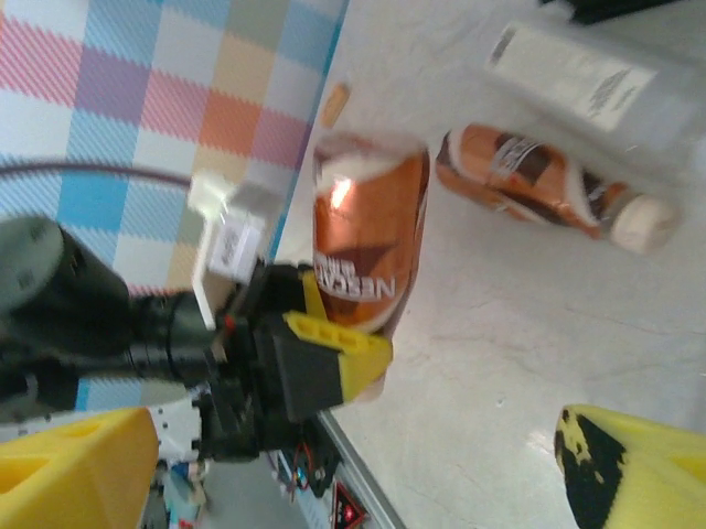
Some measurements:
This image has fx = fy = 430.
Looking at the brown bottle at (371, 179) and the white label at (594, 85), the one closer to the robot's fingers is the brown bottle.
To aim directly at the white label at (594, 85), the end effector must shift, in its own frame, up.
